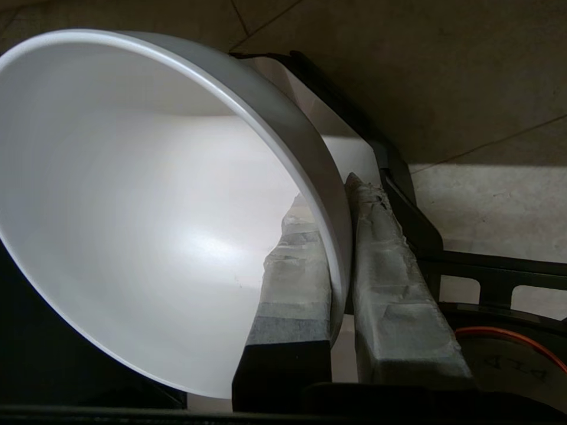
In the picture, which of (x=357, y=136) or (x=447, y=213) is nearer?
(x=357, y=136)

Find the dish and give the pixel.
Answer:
[122, 207]

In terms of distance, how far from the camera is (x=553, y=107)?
0.51 metres

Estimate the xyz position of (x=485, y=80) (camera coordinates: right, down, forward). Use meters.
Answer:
(0.298, -0.194, 0.536)

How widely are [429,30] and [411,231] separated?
31.9 cm

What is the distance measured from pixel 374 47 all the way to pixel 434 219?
0.987 ft

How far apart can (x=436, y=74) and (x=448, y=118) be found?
71 millimetres

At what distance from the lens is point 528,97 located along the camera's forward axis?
0.52 meters

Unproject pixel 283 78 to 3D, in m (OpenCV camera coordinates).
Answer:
(0.001, -0.146, 0.413)

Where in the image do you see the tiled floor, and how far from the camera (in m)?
(518, 207), 0.570 m

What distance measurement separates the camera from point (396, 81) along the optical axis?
1.932ft

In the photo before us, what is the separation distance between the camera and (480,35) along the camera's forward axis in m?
0.52

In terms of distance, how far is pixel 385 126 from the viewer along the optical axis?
618 mm

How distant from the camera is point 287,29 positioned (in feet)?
2.07

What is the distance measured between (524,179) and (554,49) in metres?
0.18

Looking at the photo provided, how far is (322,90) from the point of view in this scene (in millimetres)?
411

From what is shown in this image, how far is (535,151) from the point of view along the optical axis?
0.54m

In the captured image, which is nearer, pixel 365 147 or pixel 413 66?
pixel 365 147
